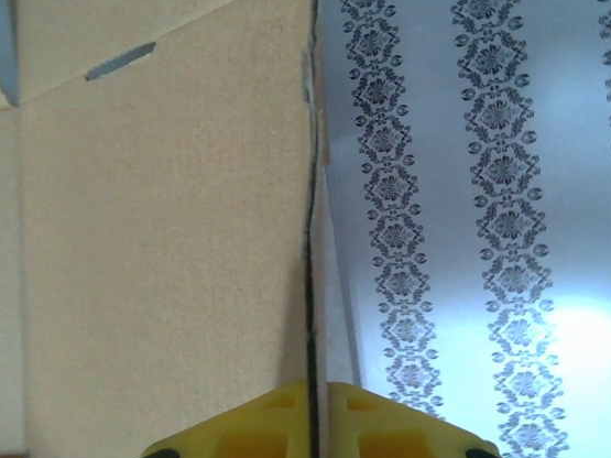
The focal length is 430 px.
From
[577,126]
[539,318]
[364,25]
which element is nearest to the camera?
[577,126]

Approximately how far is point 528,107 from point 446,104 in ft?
0.285

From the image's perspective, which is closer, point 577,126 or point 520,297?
point 577,126

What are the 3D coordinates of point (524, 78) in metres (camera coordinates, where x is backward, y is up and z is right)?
(-0.445, 0.156, 0.228)

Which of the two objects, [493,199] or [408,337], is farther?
[408,337]

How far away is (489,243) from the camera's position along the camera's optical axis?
47.8 centimetres

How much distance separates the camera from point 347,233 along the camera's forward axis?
571 millimetres

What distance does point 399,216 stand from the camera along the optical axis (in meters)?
0.532

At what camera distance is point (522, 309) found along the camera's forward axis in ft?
1.524

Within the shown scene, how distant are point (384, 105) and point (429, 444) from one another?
20.01 inches

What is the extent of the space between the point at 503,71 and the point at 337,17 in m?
0.221

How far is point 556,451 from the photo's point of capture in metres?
0.455

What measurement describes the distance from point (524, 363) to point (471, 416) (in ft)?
0.307

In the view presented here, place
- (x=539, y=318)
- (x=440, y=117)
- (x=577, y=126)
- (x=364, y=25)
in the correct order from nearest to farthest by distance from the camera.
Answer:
1. (x=577, y=126)
2. (x=539, y=318)
3. (x=440, y=117)
4. (x=364, y=25)

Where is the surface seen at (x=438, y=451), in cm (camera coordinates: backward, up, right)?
(-6.2, -3.3, 1.9)

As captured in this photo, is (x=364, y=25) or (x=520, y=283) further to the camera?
(x=364, y=25)

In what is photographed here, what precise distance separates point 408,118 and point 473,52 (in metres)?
0.097

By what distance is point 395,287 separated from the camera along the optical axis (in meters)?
0.542

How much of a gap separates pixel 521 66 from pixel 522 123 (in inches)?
2.32

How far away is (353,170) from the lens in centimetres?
55.9

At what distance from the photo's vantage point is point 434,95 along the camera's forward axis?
0.497 metres

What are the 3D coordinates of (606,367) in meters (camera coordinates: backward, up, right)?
(-0.425, -0.141, 0.306)

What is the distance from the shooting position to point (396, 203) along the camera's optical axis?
532mm
